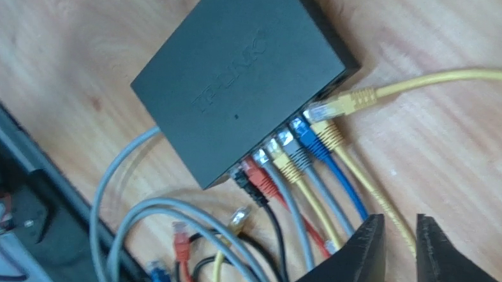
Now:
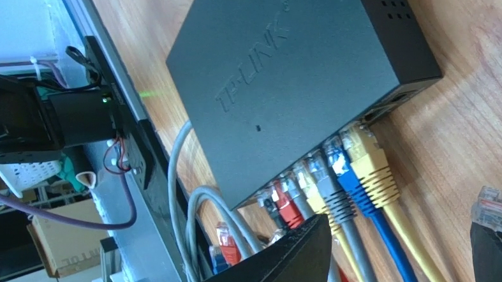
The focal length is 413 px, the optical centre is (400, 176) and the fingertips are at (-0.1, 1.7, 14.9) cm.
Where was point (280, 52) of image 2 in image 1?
[257, 62]
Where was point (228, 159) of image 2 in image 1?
[202, 147]
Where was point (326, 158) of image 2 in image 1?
[290, 127]
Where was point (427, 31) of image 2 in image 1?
[349, 45]
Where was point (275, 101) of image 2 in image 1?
[253, 95]
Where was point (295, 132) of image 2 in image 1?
[269, 113]
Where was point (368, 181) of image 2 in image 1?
[324, 134]
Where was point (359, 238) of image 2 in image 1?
[317, 174]
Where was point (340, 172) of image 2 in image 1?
[301, 134]
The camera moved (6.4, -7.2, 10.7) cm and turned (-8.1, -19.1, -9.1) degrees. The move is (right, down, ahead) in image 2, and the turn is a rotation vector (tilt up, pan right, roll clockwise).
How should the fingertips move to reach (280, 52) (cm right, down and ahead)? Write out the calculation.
Same point in image 1: (257, 62)
Lens distortion: small
Corrected for the turn = (257, 62) rotated by (8.1, 19.1, 9.1) degrees = (420, -7)
Parallax in x = 420 - 280 = 140 px
Pixels from centre = 420 - 400 = 20 px
Depth = (focal length * move right - pixels from centre * move ahead) / parallax = (413 * 6.4 - 20 * 10.7) / 140 = (2643.2 - 214) / 140 = 2429.2 / 140 = 17.4 cm
Right of the camera = (x - centre x) * depth / focal length = (280 - 400) * 17.4 / 413 = -5.1 cm
Down from the camera = (y - centre y) * depth / focal length = (52 - 176) * 17.4 / 413 = -5.2 cm
Offset = (right, down, depth) - fingertips = (-5.1, -5.2, 17.4) - (-0.1, 1.7, 14.9) = (-5.0, -6.9, 2.5) cm
If I closed now, would that point be between the fingertips? no
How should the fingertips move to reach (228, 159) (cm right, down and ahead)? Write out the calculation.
Same point in image 1: (202, 147)
Lens distortion: small
Corrected for the turn = (202, 147) rotated by (8.1, 19.1, 9.1) degrees = (361, 74)
Parallax in x = 361 - 228 = 133 px
Pixels from centre = 361 - 400 = -39 px
Depth = (focal length * move right - pixels from centre * move ahead) / parallax = (413 * 6.4 - (-39) * 10.7) / 133 = (2643.2 - (-417.3)) / 133 = 3060.5 / 133 = 23.0 cm
Right of the camera = (x - centre x) * depth / focal length = (228 - 400) * 23.0 / 413 = -9.6 cm
Down from the camera = (y - centre y) * depth / focal length = (159 - 176) * 23.0 / 413 = -0.9 cm
Offset = (right, down, depth) - fingertips = (-9.6, -0.9, 23.0) - (-0.1, 1.7, 14.9) = (-9.5, -2.6, 8.1) cm
If I closed now, would that point be between the fingertips? no
